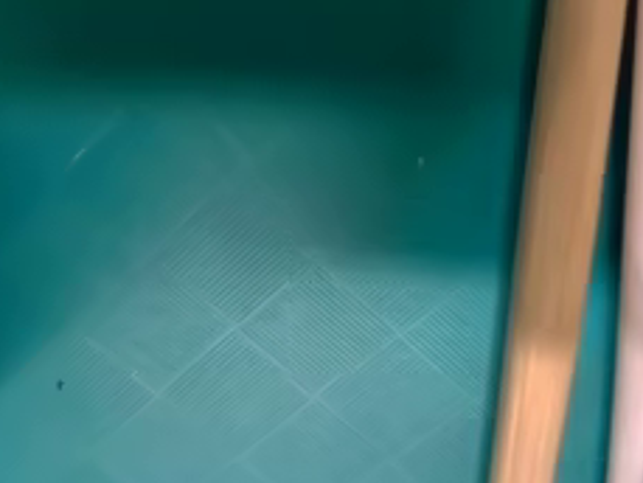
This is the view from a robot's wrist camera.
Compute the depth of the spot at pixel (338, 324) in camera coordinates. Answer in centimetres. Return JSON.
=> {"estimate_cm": 10.3}
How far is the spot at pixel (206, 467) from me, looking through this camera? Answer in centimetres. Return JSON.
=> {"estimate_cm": 11.3}
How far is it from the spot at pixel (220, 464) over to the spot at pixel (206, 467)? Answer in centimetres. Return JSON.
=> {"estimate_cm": 0.2}
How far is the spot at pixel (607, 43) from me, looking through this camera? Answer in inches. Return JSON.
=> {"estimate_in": 3.3}
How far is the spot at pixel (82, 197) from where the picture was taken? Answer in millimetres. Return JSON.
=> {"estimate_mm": 96}
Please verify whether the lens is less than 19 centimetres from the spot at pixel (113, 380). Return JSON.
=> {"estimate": true}
